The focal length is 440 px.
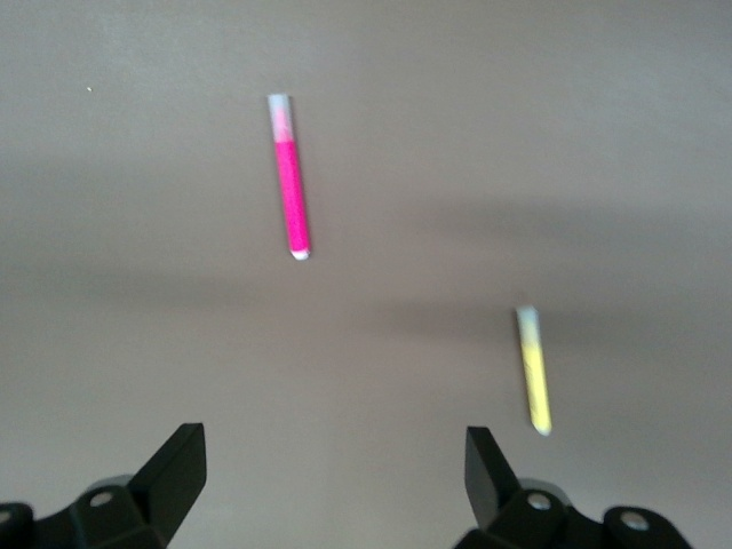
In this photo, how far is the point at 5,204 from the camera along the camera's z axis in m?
0.377

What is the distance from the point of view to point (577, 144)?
1.162ft

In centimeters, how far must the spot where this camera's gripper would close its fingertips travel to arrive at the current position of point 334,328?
24.5

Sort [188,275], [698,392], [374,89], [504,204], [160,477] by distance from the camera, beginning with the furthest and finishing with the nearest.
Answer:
[698,392] > [188,275] > [504,204] > [374,89] > [160,477]

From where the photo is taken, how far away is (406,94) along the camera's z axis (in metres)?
0.345

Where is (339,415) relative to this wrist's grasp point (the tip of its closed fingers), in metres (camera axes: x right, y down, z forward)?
(-0.019, 0.078, 0.272)

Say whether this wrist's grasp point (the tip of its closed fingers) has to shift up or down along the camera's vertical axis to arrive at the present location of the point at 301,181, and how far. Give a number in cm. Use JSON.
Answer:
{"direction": "up", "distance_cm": 13.9}

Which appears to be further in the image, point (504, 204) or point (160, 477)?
point (504, 204)

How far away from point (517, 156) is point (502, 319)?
14.4 centimetres

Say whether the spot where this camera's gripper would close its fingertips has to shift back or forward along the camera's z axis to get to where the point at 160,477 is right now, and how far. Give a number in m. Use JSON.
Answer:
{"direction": "back", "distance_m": 0.047}

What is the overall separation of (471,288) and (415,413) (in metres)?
0.138

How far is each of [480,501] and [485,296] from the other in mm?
281

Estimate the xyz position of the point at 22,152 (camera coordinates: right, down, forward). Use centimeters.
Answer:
(-28.7, -10.2, 36.3)

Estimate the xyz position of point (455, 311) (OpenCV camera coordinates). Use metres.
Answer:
(0.078, 0.032, 0.401)

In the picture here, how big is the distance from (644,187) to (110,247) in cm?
45.9

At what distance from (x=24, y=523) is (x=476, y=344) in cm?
35.8

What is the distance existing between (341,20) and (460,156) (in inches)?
5.40

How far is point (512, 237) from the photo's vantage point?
37.9 cm

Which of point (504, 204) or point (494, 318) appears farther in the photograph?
point (494, 318)

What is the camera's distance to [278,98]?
1.128 ft

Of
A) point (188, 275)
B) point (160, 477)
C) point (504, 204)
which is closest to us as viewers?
point (160, 477)

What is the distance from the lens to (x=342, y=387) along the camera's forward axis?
0.426 metres

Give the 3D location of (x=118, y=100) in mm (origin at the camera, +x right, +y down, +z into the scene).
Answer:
(-200, -141, 350)

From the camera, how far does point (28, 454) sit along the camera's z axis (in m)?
0.456

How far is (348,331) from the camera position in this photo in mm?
408

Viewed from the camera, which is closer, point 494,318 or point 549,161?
point 549,161

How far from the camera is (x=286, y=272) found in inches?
15.43
